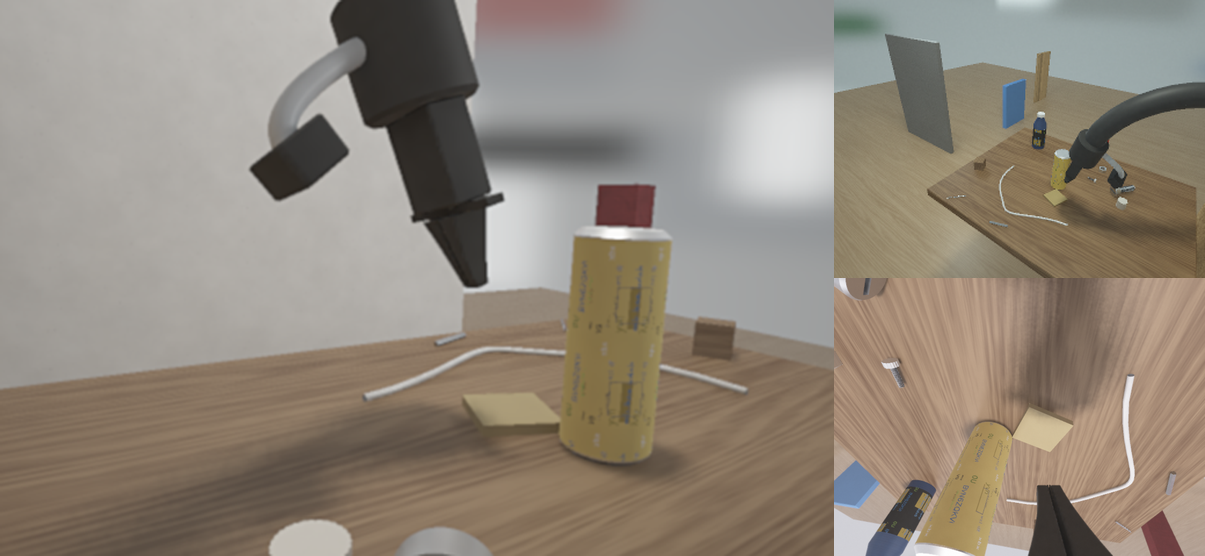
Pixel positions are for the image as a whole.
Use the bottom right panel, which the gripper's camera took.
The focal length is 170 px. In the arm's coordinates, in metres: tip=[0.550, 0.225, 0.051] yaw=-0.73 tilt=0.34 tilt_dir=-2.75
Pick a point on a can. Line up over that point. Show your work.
Can: at (968, 497)
Where the gripper would land: (1049, 409)
Offset right in the picture ~ -0.061 m
Offset up in the picture ~ -0.025 m
Picture right, in the arm's axes = (cos(yaw), sin(yaw)) = (cos(-0.73), sin(-0.73)) = (0.745, -0.667)
Picture up, in the arm's axes = (-sin(yaw), cos(yaw)) = (0.667, 0.745)
Move = offset right * picture right + offset up * picture up = -0.061 * (0.745, -0.667) + (-0.025) * (0.667, 0.745) = (-0.062, 0.022) m
New position = tip + move = (0.550, 0.225) + (-0.062, 0.022) = (0.488, 0.247) m
Distance to move = sqrt((-0.062)**2 + 0.022**2) = 0.066 m
Lined up already (within 0.02 m)? 0.066 >= 0.02, so no
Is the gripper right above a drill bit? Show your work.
Drill bit: at (1122, 526)
Where the gripper would land: (1049, 409)
Offset right in the picture ~ 0.179 m
Offset up in the picture ~ -0.272 m
Picture right, in the arm's axes = (cos(yaw), sin(yaw)) = (cos(-0.73), sin(-0.73)) = (0.745, -0.667)
Picture up, in the arm's axes = (-sin(yaw), cos(yaw)) = (0.667, 0.745)
Move = offset right * picture right + offset up * picture up = 0.179 * (0.745, -0.667) + (-0.272) * (0.667, 0.745) = (-0.048, -0.322) m
New position = tip + move = (0.550, 0.225) + (-0.048, -0.322) = (0.502, -0.097) m
Distance to move = sqrt((-0.048)**2 + (-0.322)**2) = 0.326 m
Lined up (within 0.02 m)? 0.326 >= 0.02, so no
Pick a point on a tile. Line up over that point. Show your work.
Tile: at (1041, 428)
Where the gripper would land: (1049, 409)
Offset right in the picture ~ -0.006 m
Offset up in the picture ~ -0.023 m
Picture right, in the arm's axes = (cos(yaw), sin(yaw)) = (cos(-0.73), sin(-0.73)) = (0.745, -0.667)
Picture up, in the arm's axes = (-sin(yaw), cos(yaw)) = (0.667, 0.745)
Move = offset right * picture right + offset up * picture up = -0.006 * (0.745, -0.667) + (-0.023) * (0.667, 0.745) = (-0.020, -0.013) m
New position = tip + move = (0.550, 0.225) + (-0.020, -0.013) = (0.530, 0.212) m
Distance to move = sqrt((-0.020)**2 + (-0.013)**2) = 0.024 m
Lined up already (within 0.02 m)? 0.024 >= 0.02, so no
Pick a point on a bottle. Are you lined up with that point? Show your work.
Bottle: at (901, 521)
Where the gripper would land: (1049, 409)
Offset right in the picture ~ -0.228 m
Offset up in the picture ~ -0.216 m
Picture right, in the arm's axes = (cos(yaw), sin(yaw)) = (cos(-0.73), sin(-0.73)) = (0.745, -0.667)
Picture up, in the arm's axes = (-sin(yaw), cos(yaw)) = (0.667, 0.745)
Move = offset right * picture right + offset up * picture up = -0.228 * (0.745, -0.667) + (-0.216) * (0.667, 0.745) = (-0.314, -0.009) m
New position = tip + move = (0.550, 0.225) + (-0.314, -0.009) = (0.236, 0.216) m
Distance to move = sqrt((-0.314)**2 + (-0.009)**2) = 0.314 m
Lined up (within 0.02 m)? 0.314 >= 0.02, so no
